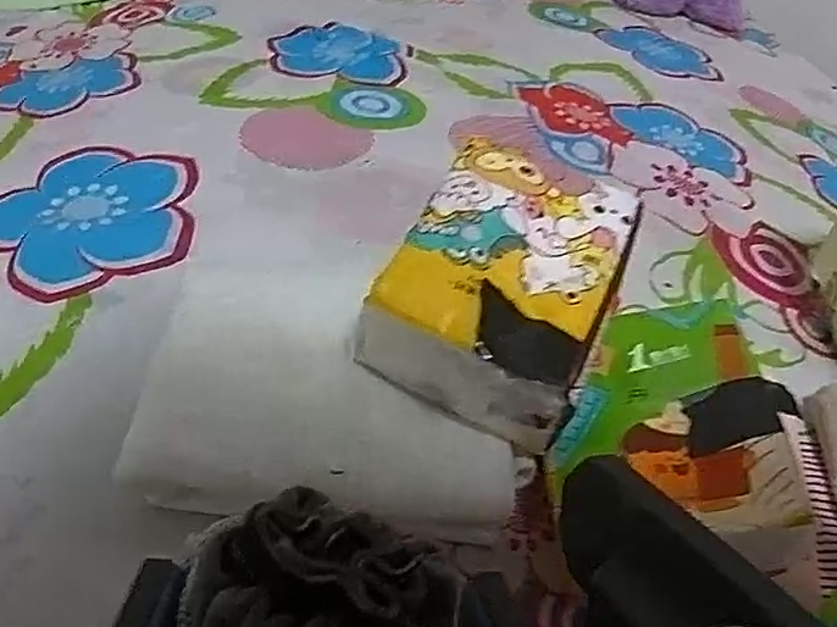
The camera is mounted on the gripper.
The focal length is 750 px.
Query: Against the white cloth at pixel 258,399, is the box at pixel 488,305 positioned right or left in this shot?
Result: right
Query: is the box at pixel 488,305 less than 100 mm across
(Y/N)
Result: Y.
